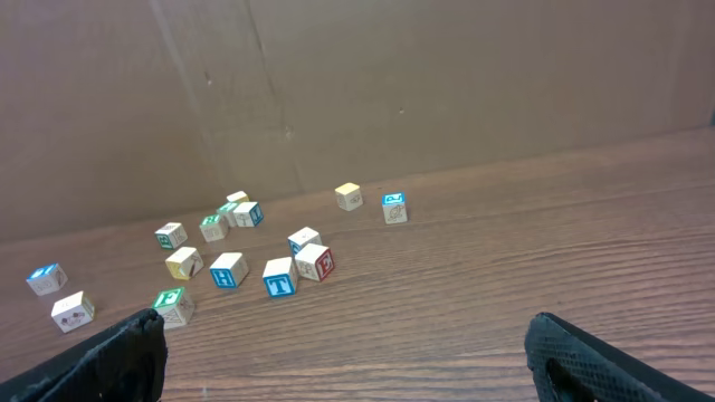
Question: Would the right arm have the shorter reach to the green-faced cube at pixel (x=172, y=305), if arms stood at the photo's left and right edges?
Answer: No.

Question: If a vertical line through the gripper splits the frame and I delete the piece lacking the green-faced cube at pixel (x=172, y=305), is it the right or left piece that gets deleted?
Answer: Right.

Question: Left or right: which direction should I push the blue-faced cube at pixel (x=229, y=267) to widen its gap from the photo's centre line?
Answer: Left.

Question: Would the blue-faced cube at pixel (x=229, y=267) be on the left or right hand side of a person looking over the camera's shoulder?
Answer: Left.

